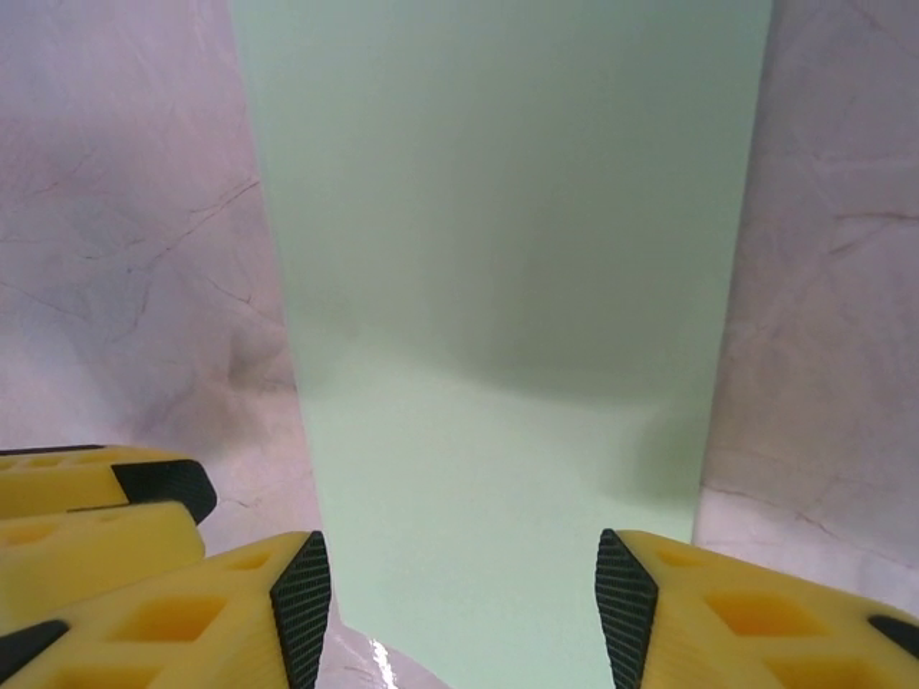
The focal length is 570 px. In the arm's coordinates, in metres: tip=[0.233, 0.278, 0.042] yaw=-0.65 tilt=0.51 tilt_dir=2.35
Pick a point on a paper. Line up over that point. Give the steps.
Paper: pixel (503, 287)
Where the gripper would land: (536, 459)
Offset right in the picture ≈ -0.008 m
Offset up in the picture ≈ 0.038 m
Picture right, in the arm's axes = (cos(yaw), sin(yaw)) = (cos(-0.65), sin(-0.65)) = (0.796, -0.605)
Picture up, in the arm's axes = (-sin(yaw), cos(yaw)) = (0.605, 0.796)
Move = offset right × picture right + offset up × picture up = -0.008 × (0.796, -0.605) + 0.038 × (0.605, 0.796) = (0.017, 0.035) m
Goal = tip + move = (0.233, 0.278) + (0.017, 0.035) = (0.250, 0.313) m
Distance to move = √(0.017² + 0.035²) = 0.039 m
Lined up before the move (within 0.02 m)? 0.039 ≥ 0.02, so no
